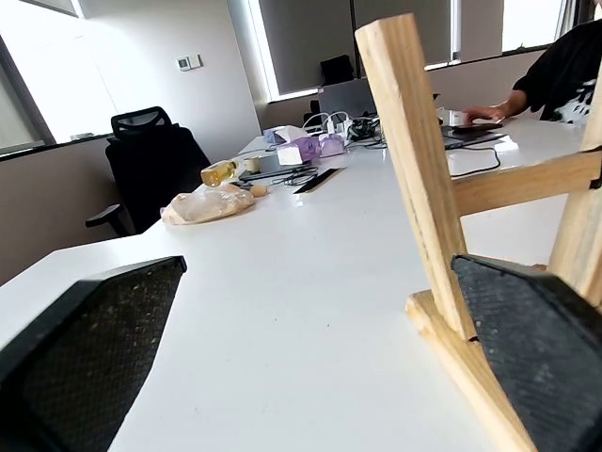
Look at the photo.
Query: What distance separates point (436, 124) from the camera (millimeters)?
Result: The distance between the camera and point (436, 124) comes out to 162 mm.
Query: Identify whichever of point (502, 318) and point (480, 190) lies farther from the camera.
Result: Looking at point (502, 318) and point (480, 190), the one further back is point (480, 190).
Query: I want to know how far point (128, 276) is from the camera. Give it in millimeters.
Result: From the viewpoint of this photo, point (128, 276) is 70 mm away.
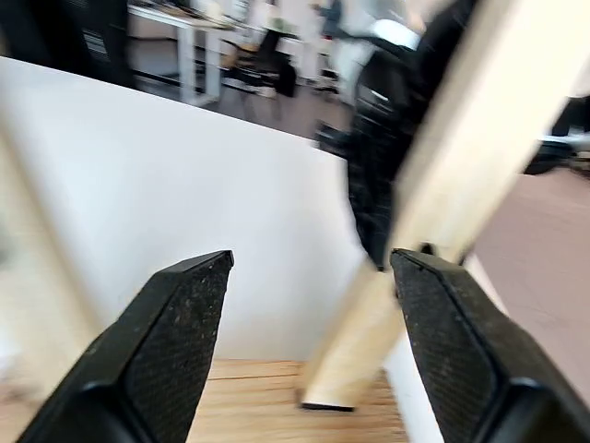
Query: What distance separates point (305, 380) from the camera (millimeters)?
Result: The distance between the camera and point (305, 380) comes out to 196 mm.
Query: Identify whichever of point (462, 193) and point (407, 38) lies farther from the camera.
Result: Looking at point (462, 193) and point (407, 38), the one further back is point (407, 38).
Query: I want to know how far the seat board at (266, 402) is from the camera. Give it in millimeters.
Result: From the viewpoint of this photo, the seat board at (266, 402) is 179 mm away.
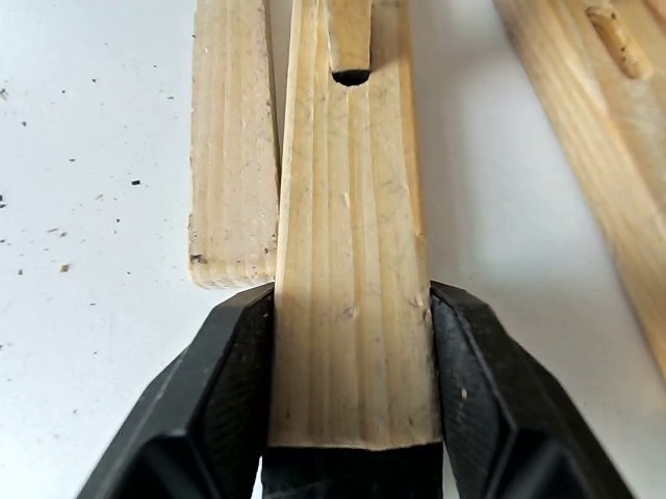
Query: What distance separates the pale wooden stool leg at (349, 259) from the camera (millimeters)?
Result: The distance between the camera and the pale wooden stool leg at (349, 259) comes out to 85 mm.
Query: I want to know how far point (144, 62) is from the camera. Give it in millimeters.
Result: From the viewpoint of this photo, point (144, 62) is 133 mm away.
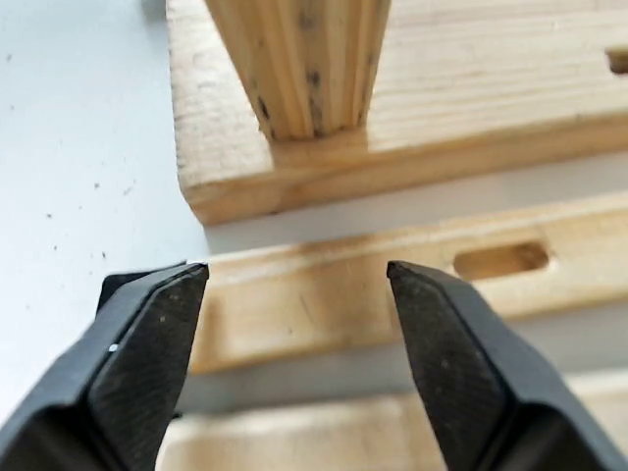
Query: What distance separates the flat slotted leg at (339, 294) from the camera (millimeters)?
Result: The distance between the camera and the flat slotted leg at (339, 294) comes out to 99 mm.
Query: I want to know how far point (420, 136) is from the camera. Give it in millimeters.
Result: From the viewpoint of this photo, point (420, 136) is 102 mm away.
